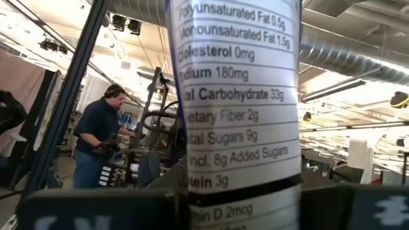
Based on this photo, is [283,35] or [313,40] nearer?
[283,35]

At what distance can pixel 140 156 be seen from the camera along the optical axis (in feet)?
1.063

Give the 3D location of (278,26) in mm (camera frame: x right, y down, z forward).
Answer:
(23, -26, 62)

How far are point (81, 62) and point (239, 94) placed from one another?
26.60 inches

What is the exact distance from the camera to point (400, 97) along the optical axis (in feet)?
11.526

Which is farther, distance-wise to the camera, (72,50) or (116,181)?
(72,50)

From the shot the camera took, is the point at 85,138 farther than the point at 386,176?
No

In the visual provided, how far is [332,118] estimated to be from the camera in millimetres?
5025

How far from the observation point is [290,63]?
0.065 meters

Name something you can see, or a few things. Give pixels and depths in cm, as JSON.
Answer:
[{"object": "nutrition panel", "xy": [236, 102], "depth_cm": 5.8}, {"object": "person", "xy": [95, 144], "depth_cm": 203.4}]

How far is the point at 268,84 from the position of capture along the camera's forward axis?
0.197 feet

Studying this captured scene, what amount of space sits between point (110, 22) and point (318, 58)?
3317mm

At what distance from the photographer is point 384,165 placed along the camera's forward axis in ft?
14.302

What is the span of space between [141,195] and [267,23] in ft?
0.184

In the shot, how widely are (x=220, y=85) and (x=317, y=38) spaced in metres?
2.761

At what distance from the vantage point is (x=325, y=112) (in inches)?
200.15

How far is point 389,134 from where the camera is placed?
175.78 inches

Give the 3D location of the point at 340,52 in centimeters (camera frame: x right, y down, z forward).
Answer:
(160.2, -71.6, 239.4)
